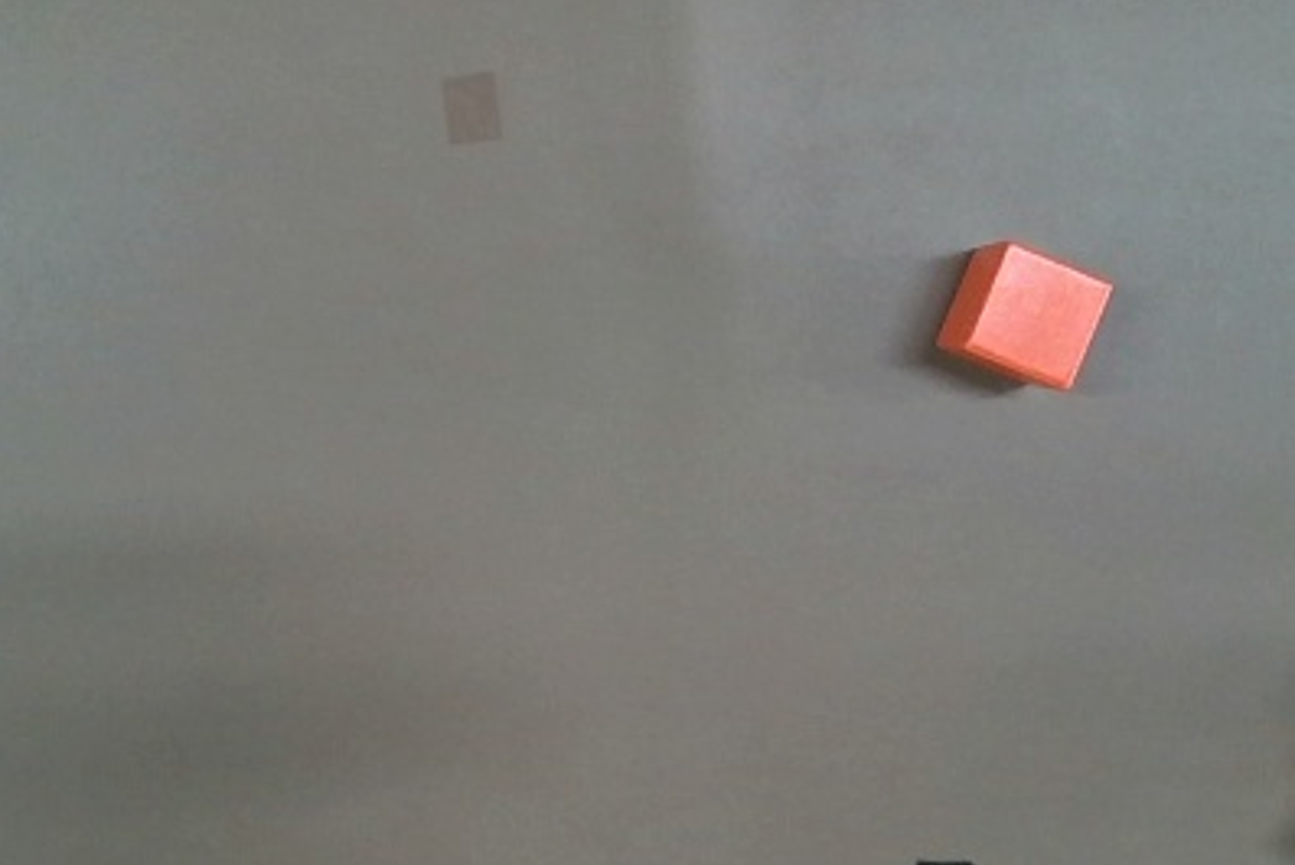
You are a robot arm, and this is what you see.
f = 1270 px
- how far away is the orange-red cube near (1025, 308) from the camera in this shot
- 52.9 centimetres
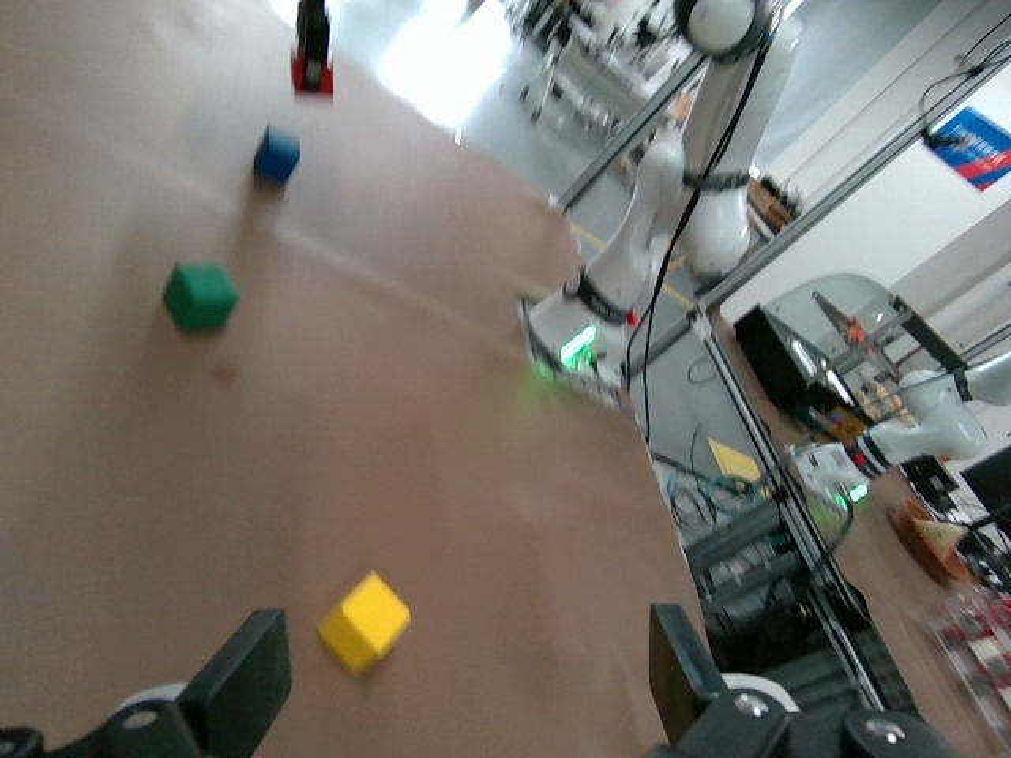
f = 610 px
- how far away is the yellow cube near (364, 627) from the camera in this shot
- 51.9 centimetres
